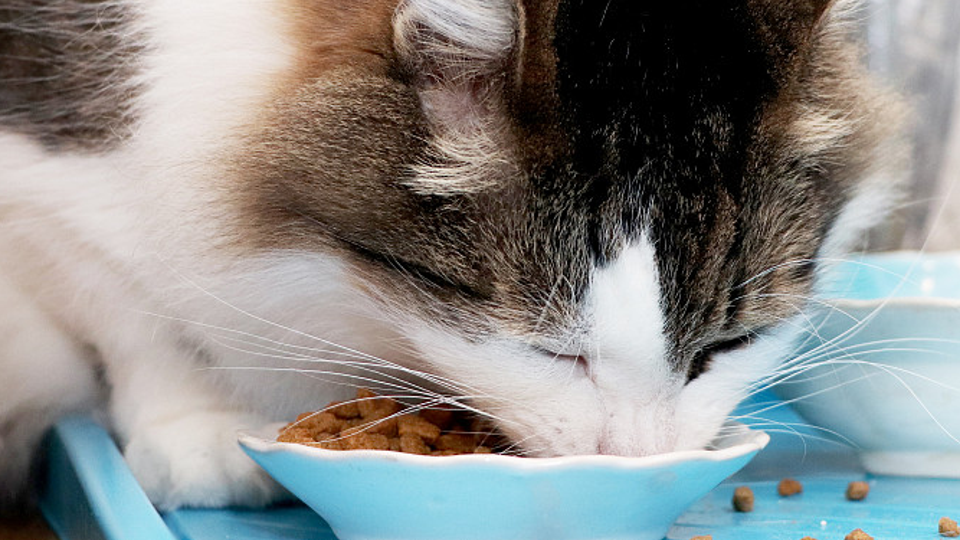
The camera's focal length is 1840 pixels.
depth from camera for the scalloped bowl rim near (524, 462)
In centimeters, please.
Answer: approximately 43.0 centimeters
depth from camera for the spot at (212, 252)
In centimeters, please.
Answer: approximately 49.8 centimeters
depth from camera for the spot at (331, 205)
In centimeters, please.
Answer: approximately 46.9 centimeters
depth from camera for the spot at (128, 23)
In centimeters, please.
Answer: approximately 52.4 centimeters
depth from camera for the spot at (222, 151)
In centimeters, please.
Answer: approximately 49.3 centimeters
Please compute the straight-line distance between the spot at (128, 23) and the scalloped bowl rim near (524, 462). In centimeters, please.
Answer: approximately 18.1 centimeters
